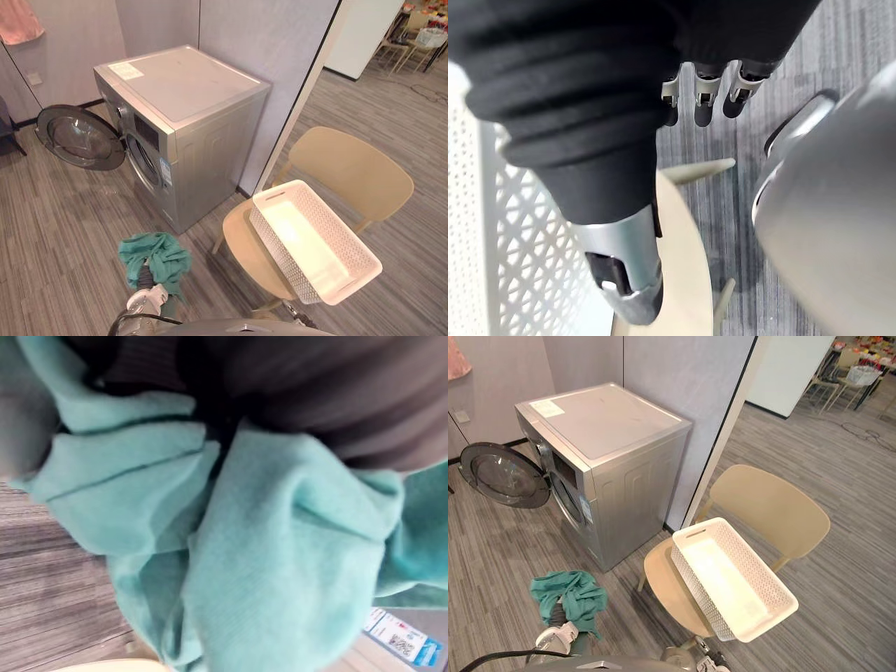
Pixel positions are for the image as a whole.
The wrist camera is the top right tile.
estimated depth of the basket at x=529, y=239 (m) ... 0.13
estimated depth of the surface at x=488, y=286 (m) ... 0.11
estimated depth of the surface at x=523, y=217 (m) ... 0.13
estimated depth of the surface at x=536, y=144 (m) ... 0.05
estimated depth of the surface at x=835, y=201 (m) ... 0.09
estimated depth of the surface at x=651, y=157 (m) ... 0.06
